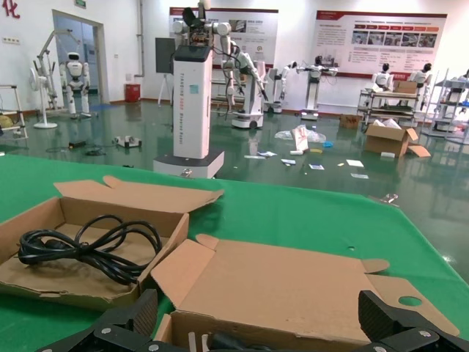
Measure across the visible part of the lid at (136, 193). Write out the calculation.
Real size ≈ 31.1 cm
Endpoints: (54, 183), (210, 203)
Apparent size = sqrt((210 - 54)^2 + (203 - 183)^2) = 157 px
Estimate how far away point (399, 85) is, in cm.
569.4
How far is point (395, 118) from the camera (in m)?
5.66
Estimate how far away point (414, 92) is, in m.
5.58
